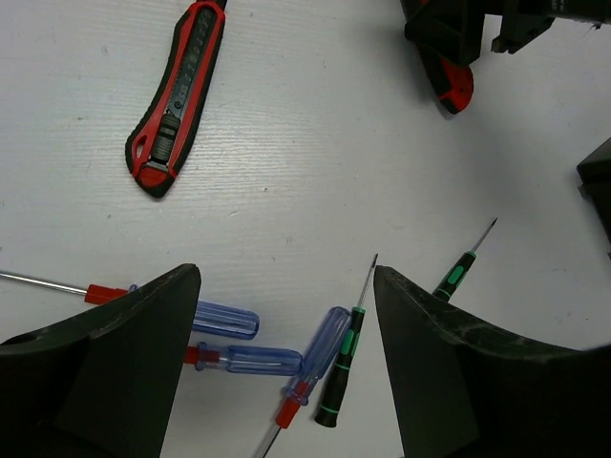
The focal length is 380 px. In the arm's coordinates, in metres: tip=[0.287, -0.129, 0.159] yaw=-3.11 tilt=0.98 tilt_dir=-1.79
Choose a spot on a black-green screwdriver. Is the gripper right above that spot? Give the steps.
Black-green screwdriver: at (449, 286)
Going straight down, the gripper lands at: (225, 263)
Offset right in the picture ≈ 0.200 m
Offset up in the picture ≈ -0.021 m
Picture right, in the arm's axes = (cos(yaw), sin(yaw)) = (cos(-3.11), sin(-3.11)) = (-1.000, -0.032)
Picture up, in the arm's axes = (-sin(yaw), cos(yaw)) = (0.032, -1.000)
Move = offset right × picture right + offset up × picture up = 0.200 × (-1.000, -0.032) + (-0.021) × (0.032, -1.000) = (-0.201, 0.015) m
Goal = tip + move = (0.287, -0.129) + (-0.201, 0.015) = (0.086, -0.114) m
Length of the move = √((-0.201)² + 0.015²) = 0.202 m
Lined up (within 0.02 m)? 0.202 ≥ 0.02, so no
